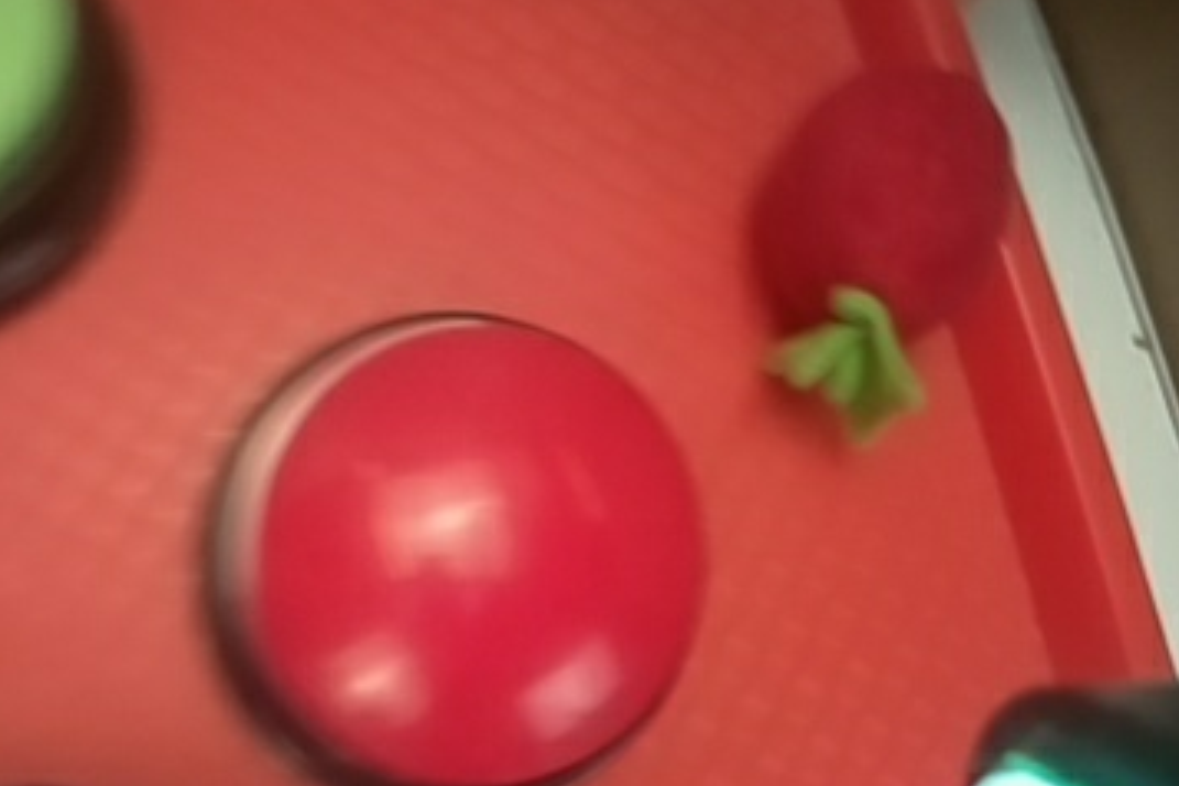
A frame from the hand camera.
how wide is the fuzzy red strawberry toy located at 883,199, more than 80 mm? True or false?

false

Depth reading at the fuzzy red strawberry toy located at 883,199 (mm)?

about 191 mm

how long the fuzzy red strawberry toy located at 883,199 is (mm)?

about 65 mm

